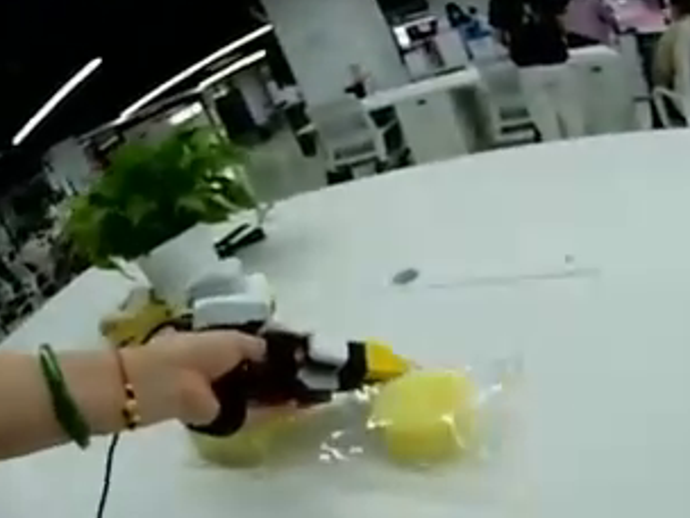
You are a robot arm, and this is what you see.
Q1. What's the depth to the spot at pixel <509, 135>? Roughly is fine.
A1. roughly 305 cm

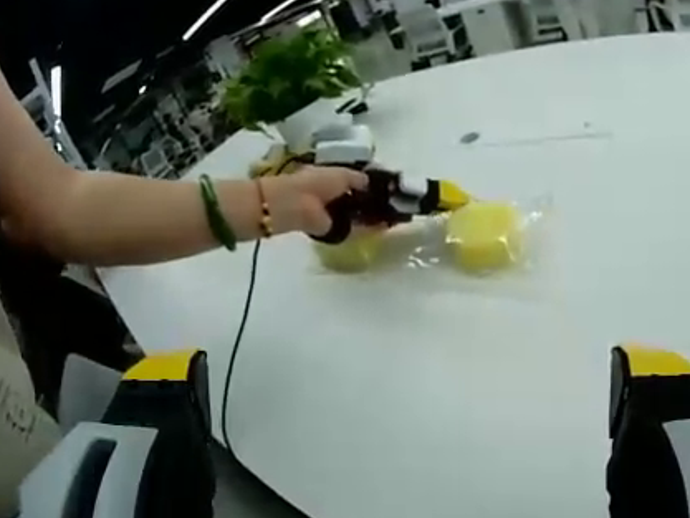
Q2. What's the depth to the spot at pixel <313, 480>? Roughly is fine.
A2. roughly 27 cm

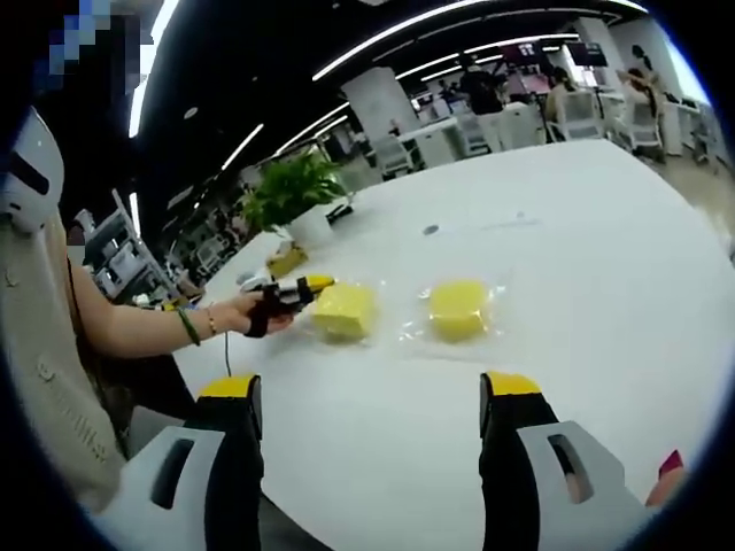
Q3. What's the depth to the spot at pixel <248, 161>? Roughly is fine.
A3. roughly 484 cm

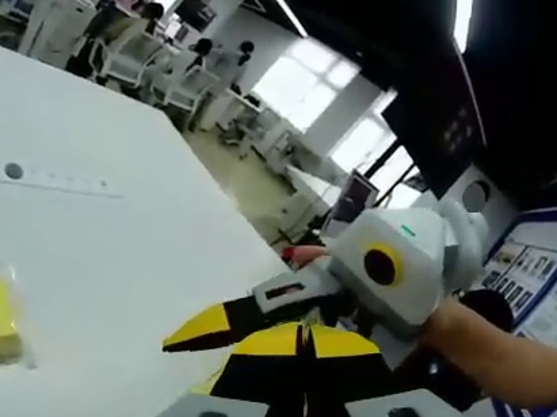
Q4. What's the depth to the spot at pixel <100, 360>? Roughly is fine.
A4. roughly 27 cm

